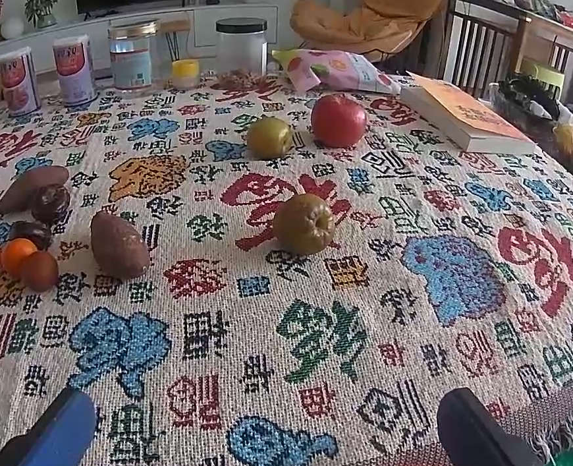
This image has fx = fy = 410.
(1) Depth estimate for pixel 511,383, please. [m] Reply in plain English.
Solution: About 0.240 m.
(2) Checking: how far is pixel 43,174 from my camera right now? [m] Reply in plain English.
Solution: About 0.365 m from the camera.
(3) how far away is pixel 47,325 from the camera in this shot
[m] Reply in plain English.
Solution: The depth is 0.257 m.
